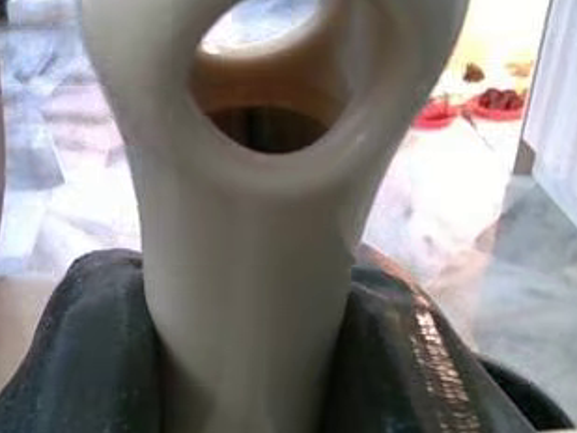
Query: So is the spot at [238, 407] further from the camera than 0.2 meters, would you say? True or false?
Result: False
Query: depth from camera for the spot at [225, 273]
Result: 0.068 meters
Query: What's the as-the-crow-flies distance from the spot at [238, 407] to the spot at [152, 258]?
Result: 0.019 meters
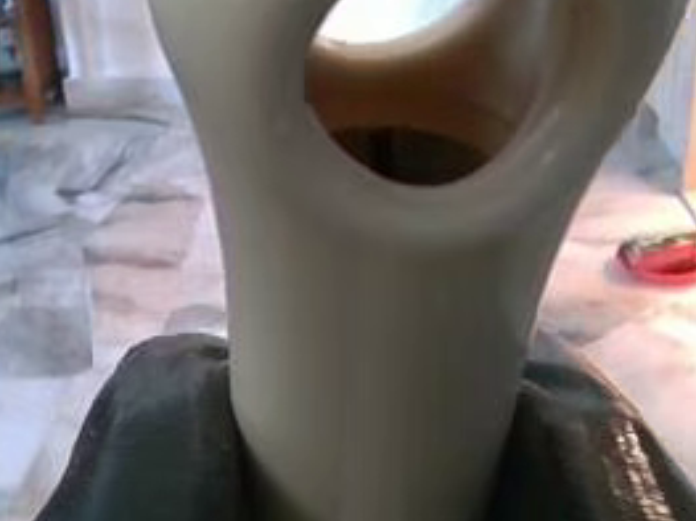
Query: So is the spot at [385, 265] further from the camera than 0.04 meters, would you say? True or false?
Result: True
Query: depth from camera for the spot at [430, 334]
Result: 0.069 meters
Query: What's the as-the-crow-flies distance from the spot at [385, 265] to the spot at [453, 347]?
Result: 0.009 meters
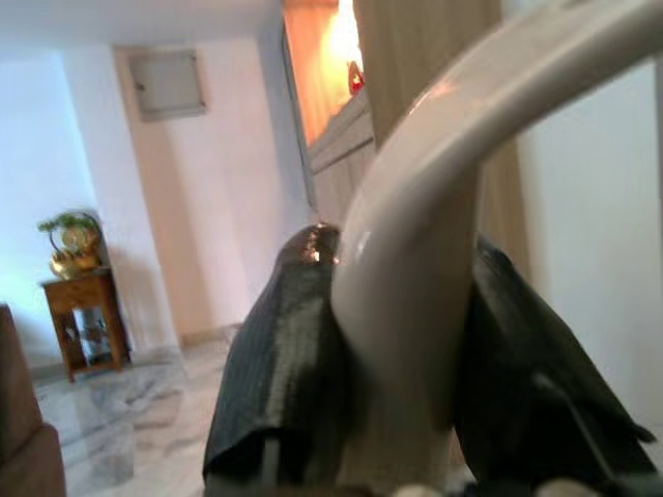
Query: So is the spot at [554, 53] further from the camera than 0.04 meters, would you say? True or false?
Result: True
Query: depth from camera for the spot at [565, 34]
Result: 0.071 meters
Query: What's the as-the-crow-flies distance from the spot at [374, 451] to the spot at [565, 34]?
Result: 0.078 meters
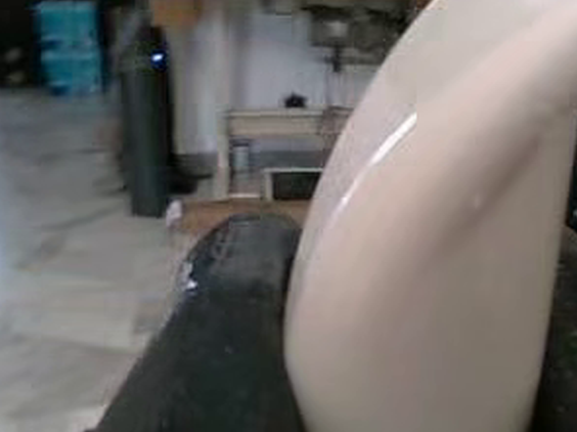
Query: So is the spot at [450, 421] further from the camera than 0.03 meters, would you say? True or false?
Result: True
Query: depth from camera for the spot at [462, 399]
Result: 0.061 meters
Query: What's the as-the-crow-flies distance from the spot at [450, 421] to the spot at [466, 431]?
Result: 0.002 meters
